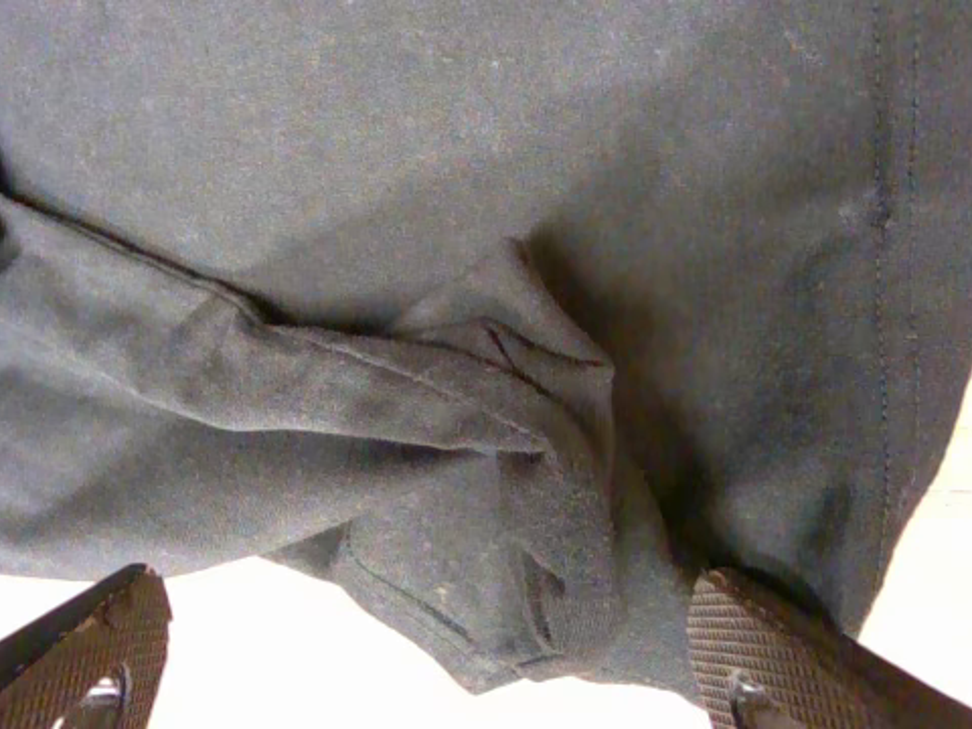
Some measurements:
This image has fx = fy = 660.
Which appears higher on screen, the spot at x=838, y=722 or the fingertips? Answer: The fingertips.
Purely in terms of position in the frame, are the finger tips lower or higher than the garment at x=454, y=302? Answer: Lower.
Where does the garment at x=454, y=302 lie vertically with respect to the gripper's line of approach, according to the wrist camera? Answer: 1.6 centimeters up.
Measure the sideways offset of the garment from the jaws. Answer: 0.6 centimeters right.
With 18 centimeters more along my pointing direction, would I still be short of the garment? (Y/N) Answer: N.
